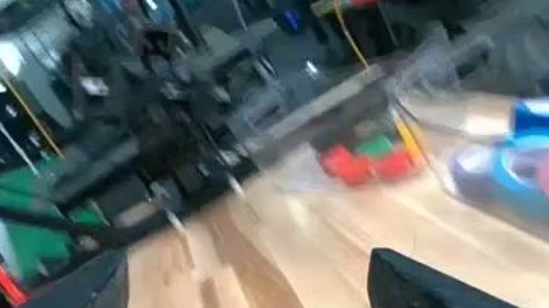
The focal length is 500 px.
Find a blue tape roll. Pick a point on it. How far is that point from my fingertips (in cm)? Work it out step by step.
Where the fingertips would meet: pixel (255, 268), depth ~ 10.9 cm
Blue tape roll: pixel (525, 152), depth ~ 36.4 cm
Ahead = object depth - fingertip depth = 36.4 - 10.9 = 25.5 cm
Right of the fingertips ~ 22.5 cm
Down from the fingertips ~ -4.2 cm
Distance = sqrt(ahead**2 + right**2 + down**2) = sqrt(25.5**2 + 22.5**2 + (-4.2)**2) = 34.3 cm
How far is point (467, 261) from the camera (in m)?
0.366
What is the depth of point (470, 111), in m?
0.572
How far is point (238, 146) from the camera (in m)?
0.831
